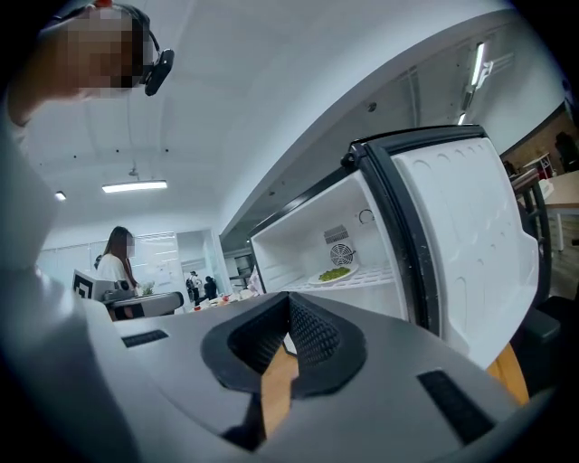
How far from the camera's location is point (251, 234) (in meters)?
0.444

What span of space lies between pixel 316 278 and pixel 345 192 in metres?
0.294

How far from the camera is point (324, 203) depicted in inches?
11.26

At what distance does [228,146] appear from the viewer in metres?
2.508

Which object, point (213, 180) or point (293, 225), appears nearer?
point (293, 225)

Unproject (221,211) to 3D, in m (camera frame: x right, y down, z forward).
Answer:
(-1.674, -0.417, 3.154)

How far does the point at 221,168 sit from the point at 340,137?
2721 millimetres

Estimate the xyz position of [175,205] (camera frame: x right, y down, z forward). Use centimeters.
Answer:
(-283.2, -55.9, 283.1)

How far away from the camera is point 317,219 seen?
408 mm

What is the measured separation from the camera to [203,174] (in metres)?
3.057

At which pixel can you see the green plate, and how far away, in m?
(336, 274), 0.361 m

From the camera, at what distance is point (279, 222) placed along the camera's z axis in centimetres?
34.5

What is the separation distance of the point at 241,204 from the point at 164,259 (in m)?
2.231

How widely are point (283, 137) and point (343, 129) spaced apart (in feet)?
5.120

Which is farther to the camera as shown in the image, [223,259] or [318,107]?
[223,259]

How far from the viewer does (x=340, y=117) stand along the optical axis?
1067mm

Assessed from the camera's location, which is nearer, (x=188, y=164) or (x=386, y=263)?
(x=386, y=263)

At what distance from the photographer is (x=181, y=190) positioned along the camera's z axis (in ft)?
9.786
